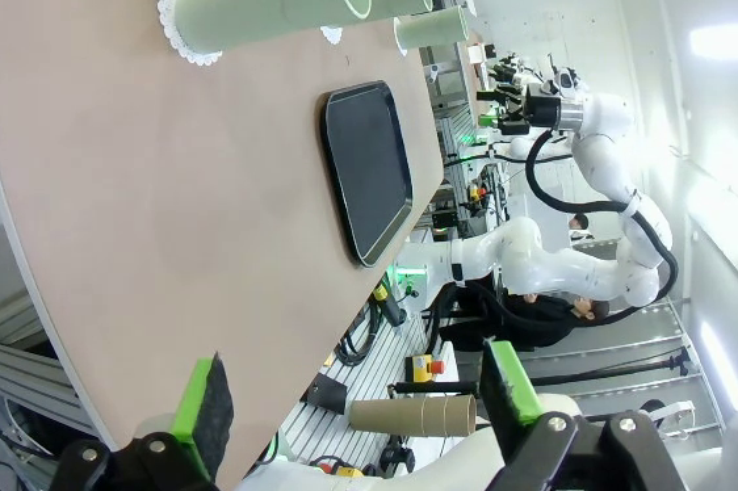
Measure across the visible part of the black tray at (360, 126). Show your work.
Physical size ≈ 26.2 cm
Edge pixels: (351, 88), (386, 246)
Apparent size = √((386 - 351)² + (246 - 88)²) = 162 px
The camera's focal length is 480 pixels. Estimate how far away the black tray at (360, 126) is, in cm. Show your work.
Distance = focal length × physical size / apparent size = 480 × 26.2 / 162 = 77.6 cm
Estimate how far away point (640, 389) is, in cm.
334.2
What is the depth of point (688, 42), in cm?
324.3
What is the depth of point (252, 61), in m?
0.50
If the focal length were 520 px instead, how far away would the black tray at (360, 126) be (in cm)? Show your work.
Distance = focal length × physical size / apparent size = 520 × 26.2 / 162 = 84.1 cm
